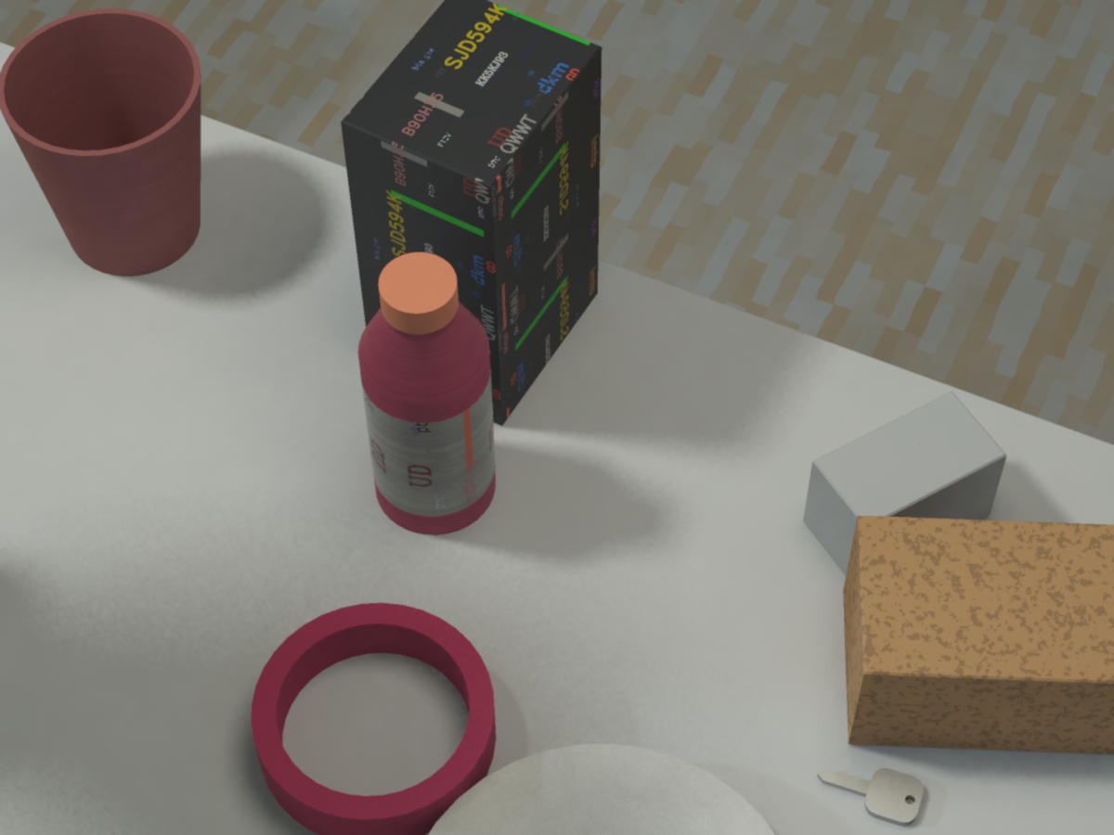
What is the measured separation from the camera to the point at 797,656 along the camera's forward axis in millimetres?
912

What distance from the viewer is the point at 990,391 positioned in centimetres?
216.2

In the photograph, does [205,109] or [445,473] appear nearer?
[445,473]

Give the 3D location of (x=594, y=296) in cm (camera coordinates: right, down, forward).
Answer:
(1.7, -5.6, 101.9)

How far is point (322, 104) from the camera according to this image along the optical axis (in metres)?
2.387

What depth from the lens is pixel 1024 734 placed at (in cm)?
87.4

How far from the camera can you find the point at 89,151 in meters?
0.944

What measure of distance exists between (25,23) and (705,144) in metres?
0.768

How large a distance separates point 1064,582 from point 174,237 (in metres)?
0.429

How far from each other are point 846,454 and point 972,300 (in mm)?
1355

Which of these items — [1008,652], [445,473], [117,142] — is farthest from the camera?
[117,142]

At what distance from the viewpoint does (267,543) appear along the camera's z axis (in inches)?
37.20

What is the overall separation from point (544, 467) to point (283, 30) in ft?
5.184

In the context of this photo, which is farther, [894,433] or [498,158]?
[894,433]

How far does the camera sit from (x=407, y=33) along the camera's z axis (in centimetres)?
244.8

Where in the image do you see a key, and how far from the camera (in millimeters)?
(882, 793), 872 millimeters

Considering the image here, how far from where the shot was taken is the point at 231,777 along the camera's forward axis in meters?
0.881

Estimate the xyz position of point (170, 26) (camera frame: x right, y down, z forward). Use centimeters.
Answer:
(-17.2, -17.4, 98.7)
